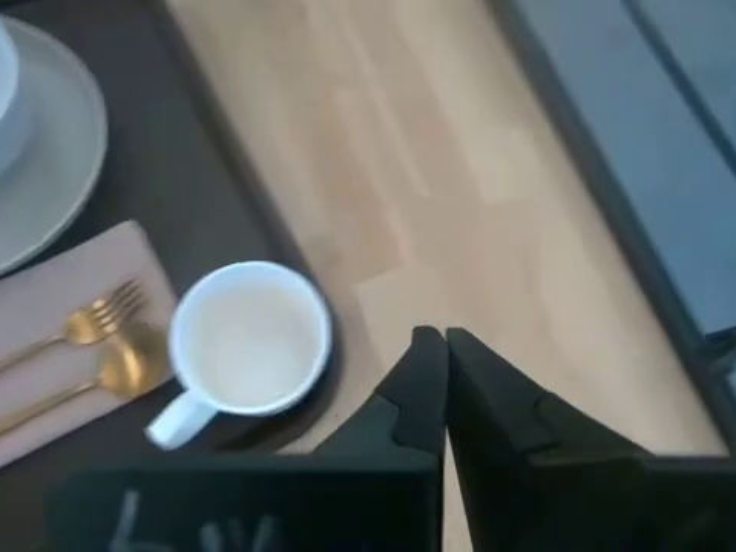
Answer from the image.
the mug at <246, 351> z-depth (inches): 11.9
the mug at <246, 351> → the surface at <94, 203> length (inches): 7.2
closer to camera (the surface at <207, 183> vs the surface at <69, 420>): surface at <69, 420>
